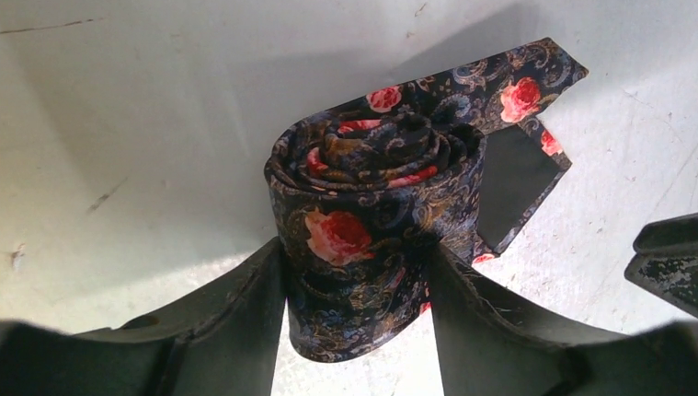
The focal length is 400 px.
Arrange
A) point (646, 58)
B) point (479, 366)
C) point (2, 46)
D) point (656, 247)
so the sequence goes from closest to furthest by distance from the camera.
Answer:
point (479, 366)
point (2, 46)
point (656, 247)
point (646, 58)

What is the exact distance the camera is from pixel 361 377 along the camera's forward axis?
0.199 m

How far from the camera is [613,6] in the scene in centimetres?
16.4

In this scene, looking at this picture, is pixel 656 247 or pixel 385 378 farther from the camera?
pixel 385 378

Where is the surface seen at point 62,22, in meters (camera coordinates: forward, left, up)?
(0.109, 0.077, 0.047)

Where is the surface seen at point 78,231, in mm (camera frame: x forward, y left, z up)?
(130, 87, -11)

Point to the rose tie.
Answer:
(367, 165)

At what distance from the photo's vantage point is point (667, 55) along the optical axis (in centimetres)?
18.5

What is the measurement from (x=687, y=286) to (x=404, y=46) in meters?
0.119

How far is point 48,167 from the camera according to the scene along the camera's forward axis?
0.121 m

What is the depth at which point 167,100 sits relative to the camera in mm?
124

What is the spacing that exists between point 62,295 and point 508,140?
6.98 inches

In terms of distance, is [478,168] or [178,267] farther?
[178,267]

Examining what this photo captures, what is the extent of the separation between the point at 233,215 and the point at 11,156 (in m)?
0.065

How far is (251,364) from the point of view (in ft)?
0.320

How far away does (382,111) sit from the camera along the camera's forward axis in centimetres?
13.8

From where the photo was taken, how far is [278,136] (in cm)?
13.9

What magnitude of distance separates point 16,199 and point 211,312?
8.5cm
